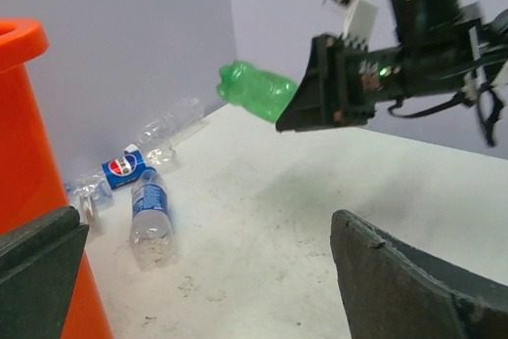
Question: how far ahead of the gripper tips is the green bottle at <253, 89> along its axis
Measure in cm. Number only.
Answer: 35.1

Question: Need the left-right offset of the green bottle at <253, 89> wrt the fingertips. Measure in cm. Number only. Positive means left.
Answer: -4.7

